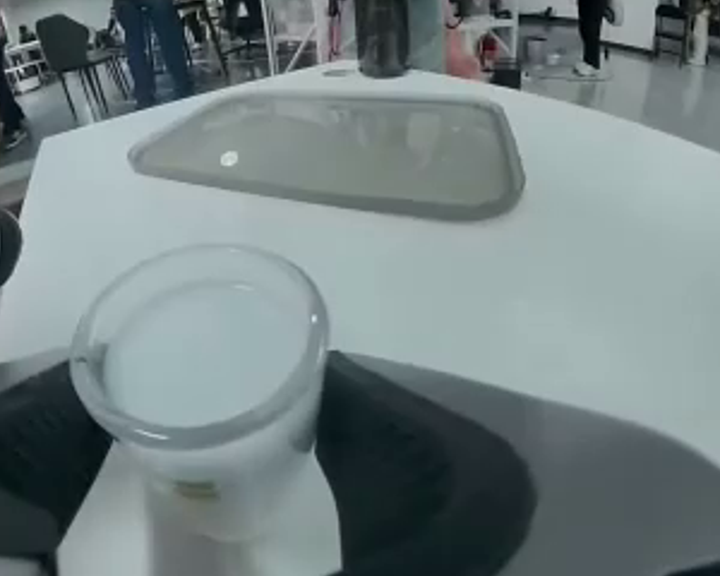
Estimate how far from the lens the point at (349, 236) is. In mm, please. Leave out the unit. 233
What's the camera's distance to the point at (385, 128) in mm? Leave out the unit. 357
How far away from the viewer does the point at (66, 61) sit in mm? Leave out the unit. 1566
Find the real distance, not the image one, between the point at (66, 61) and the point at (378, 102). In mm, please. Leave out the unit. 2599
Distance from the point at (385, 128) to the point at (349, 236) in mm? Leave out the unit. 180
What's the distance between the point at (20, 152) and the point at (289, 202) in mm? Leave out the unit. 2508
